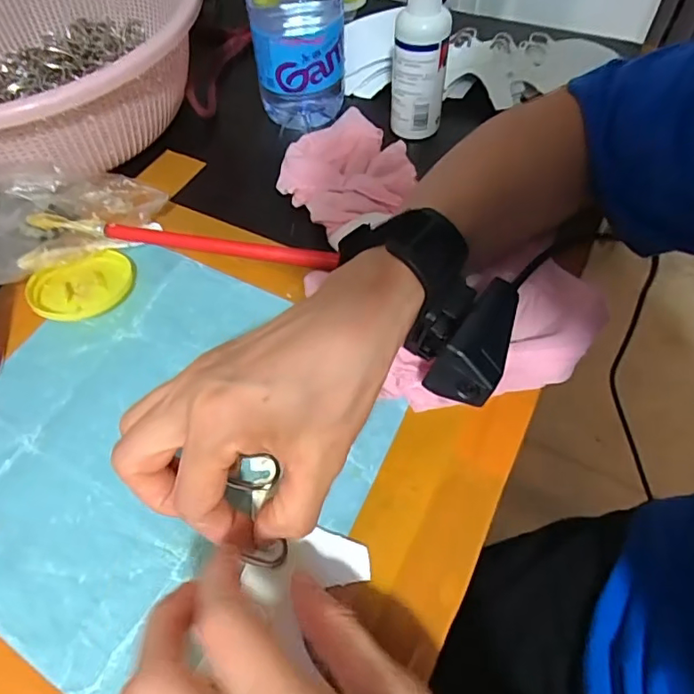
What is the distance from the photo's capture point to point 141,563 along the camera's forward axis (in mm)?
264

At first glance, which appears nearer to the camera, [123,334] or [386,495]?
[386,495]

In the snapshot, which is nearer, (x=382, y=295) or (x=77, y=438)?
(x=382, y=295)

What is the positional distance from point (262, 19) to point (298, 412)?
321mm

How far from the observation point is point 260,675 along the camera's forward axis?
170 millimetres

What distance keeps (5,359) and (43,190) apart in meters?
0.12

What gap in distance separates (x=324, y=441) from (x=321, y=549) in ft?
0.22

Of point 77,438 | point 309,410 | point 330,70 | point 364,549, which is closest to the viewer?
point 309,410

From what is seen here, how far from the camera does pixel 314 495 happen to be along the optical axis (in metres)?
0.24

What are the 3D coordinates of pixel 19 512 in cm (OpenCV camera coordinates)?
(-17.1, 8.5, 27.5)

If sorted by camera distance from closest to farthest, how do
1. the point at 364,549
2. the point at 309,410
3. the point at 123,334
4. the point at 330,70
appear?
the point at 309,410 → the point at 364,549 → the point at 123,334 → the point at 330,70

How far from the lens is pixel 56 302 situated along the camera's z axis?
1.092 feet

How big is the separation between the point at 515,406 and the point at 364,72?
31.5cm

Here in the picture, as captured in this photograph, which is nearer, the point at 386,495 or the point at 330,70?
the point at 386,495

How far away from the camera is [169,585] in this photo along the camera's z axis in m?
0.26

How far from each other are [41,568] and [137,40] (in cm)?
46.4

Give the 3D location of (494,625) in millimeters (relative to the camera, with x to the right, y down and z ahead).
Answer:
(102, 195, 423)

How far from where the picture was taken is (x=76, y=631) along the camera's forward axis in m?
0.25

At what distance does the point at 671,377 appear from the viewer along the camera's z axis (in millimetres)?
1103

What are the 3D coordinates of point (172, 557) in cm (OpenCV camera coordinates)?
(-8.5, 10.0, 26.5)

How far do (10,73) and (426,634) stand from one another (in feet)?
1.83

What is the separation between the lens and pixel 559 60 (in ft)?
1.45

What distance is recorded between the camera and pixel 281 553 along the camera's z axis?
0.26 m
